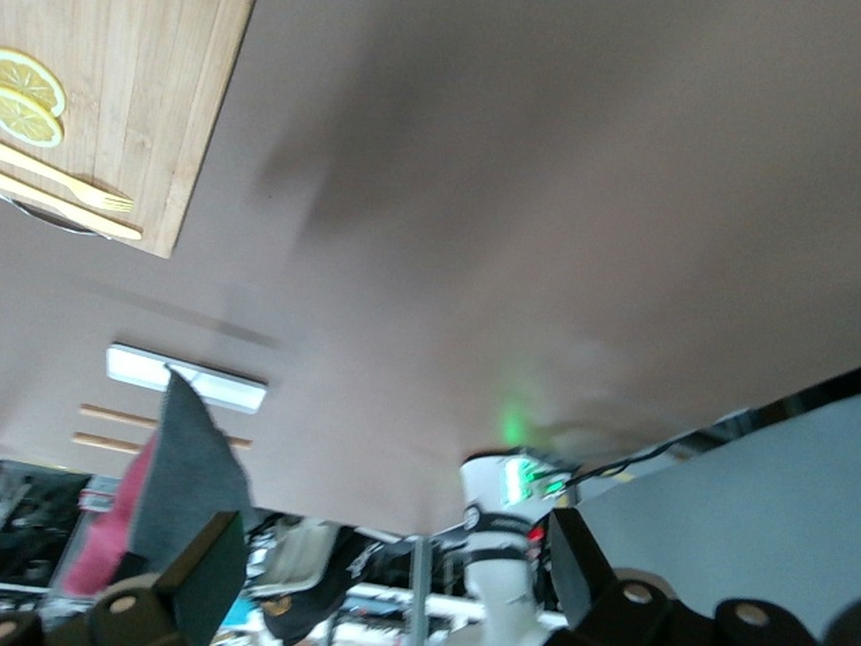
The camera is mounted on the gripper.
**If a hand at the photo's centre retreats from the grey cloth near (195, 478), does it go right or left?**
right

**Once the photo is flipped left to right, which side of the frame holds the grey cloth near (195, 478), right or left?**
right

